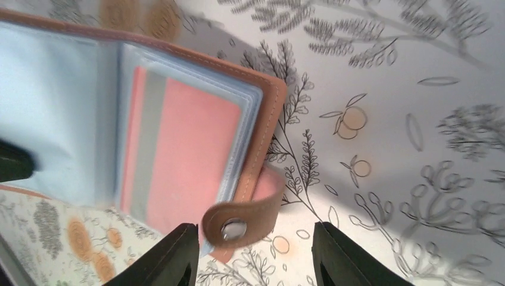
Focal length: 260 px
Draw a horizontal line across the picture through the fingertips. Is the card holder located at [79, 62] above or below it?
Above
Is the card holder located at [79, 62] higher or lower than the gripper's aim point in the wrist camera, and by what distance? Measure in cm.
5.7 up
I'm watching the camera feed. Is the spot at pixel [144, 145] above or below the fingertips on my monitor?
Above
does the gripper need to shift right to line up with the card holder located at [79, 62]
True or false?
False
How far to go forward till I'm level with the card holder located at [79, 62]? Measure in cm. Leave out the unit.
3.7
